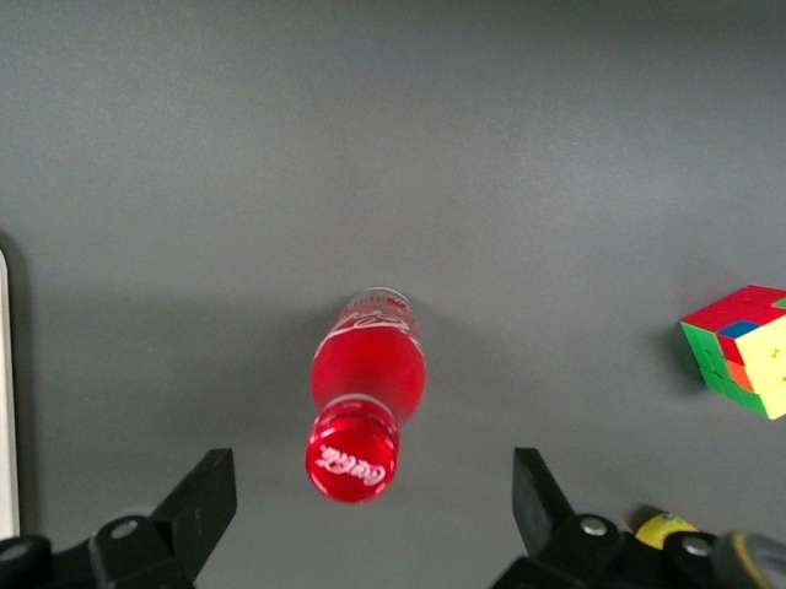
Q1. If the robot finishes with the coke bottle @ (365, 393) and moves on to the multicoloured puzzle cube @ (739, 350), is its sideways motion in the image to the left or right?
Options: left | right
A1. right

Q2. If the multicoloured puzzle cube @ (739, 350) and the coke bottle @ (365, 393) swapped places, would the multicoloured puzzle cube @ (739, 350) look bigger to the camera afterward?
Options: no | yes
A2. yes

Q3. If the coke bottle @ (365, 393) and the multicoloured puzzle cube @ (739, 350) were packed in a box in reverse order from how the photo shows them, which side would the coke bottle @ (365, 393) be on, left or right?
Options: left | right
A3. right

